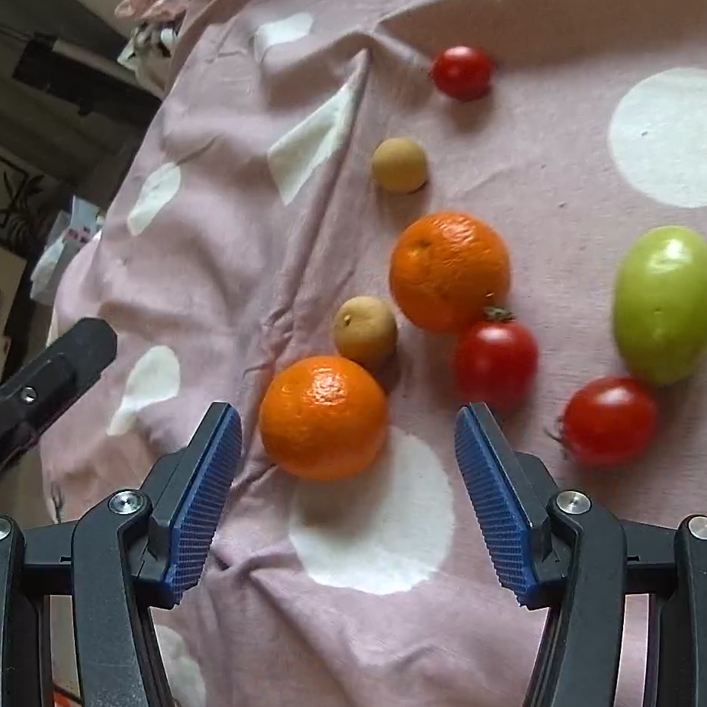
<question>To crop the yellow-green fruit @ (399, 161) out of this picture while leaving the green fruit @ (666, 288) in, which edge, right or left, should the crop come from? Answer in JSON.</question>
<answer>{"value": "left"}</answer>
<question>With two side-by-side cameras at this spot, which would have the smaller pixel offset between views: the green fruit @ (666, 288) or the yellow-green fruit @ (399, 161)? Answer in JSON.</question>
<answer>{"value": "the yellow-green fruit"}</answer>
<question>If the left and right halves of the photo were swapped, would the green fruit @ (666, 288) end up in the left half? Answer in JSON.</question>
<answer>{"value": "yes"}</answer>
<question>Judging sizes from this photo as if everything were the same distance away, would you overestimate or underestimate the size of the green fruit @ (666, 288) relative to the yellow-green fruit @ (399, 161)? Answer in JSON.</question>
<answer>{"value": "overestimate"}</answer>
